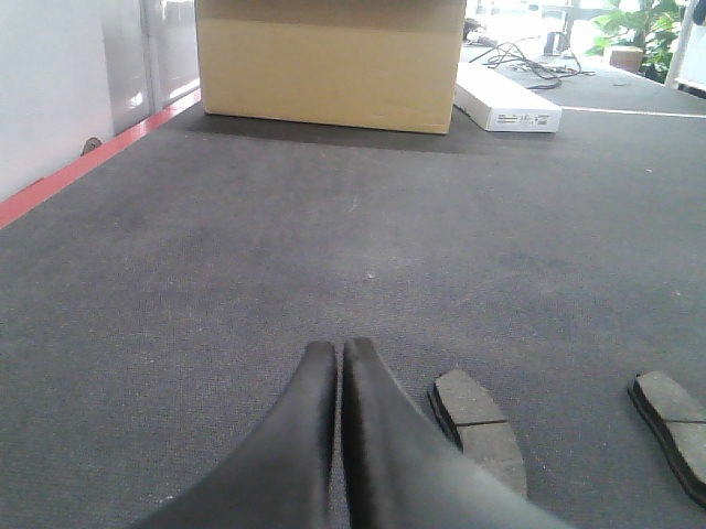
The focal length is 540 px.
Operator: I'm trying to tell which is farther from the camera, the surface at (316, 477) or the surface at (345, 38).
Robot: the surface at (345, 38)
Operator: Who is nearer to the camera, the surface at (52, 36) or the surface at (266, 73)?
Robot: the surface at (52, 36)
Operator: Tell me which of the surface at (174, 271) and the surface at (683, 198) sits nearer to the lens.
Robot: the surface at (174, 271)
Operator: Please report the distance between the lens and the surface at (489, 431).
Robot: around 314 mm
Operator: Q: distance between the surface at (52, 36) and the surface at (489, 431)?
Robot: around 728 mm
